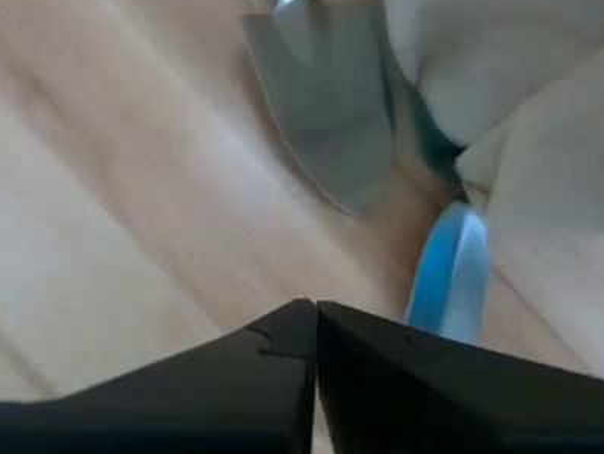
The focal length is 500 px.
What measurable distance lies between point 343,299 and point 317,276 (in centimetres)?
1.1

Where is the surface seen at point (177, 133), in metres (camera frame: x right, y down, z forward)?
(-0.038, -0.028, 0.148)

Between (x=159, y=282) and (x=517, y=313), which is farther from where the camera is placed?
(x=517, y=313)

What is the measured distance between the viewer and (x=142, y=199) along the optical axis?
0.143 m

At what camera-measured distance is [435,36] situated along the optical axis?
14.7 centimetres

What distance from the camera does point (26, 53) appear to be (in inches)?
5.53

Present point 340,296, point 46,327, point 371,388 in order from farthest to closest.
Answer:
1. point 340,296
2. point 46,327
3. point 371,388

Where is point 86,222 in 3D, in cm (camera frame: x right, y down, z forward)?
(-6.2, -0.1, 13.8)

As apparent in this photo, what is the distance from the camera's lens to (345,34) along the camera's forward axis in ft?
0.528

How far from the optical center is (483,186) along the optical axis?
0.148 meters

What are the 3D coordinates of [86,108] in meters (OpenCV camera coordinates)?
(-0.063, -0.035, 0.142)

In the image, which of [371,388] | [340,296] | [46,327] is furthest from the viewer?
[340,296]

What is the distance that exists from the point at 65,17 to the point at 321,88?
0.262ft

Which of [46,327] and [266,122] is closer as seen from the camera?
[46,327]

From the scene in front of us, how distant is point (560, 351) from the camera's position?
0.552 feet

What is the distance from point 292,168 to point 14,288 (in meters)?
0.087

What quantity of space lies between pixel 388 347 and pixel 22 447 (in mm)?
49

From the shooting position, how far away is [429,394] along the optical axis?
0.187ft

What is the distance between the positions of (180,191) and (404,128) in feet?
0.245

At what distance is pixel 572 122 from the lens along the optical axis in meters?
0.106

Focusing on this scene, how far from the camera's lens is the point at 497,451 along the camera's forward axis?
4.6 cm

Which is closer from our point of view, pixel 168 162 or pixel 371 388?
pixel 371 388
